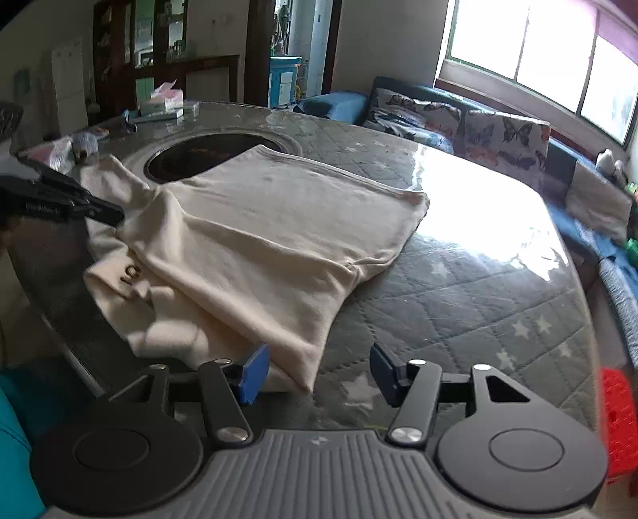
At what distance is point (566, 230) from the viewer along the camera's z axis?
116.6 cm

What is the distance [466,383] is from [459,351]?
0.14 metres

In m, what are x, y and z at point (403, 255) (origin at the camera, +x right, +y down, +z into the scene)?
(0.082, -0.020, 0.283)

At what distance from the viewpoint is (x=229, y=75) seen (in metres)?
2.16

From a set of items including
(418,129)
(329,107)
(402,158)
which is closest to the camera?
(402,158)

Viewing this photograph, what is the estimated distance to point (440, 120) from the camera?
63.10 inches

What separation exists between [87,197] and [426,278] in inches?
13.06

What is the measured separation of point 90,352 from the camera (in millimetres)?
165

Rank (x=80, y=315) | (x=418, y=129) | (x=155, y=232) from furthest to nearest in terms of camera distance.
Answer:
1. (x=418, y=129)
2. (x=155, y=232)
3. (x=80, y=315)

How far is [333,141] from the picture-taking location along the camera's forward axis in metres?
0.52

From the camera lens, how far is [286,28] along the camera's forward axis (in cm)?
303.0

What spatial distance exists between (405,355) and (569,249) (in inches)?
62.67

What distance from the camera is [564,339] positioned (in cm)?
21.7

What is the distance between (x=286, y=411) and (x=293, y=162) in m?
0.35

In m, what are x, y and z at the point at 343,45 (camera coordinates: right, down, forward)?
(0.173, -1.744, 1.725)

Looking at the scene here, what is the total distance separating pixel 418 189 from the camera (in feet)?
1.33

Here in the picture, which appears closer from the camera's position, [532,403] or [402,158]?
[532,403]

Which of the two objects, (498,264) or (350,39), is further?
(350,39)

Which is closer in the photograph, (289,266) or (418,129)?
(289,266)

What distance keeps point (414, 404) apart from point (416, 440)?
0.02 m

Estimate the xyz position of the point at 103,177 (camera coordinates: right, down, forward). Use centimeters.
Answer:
(-33.7, -15.3, 34.5)

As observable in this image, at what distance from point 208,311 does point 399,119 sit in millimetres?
1833

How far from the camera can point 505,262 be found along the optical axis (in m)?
0.30
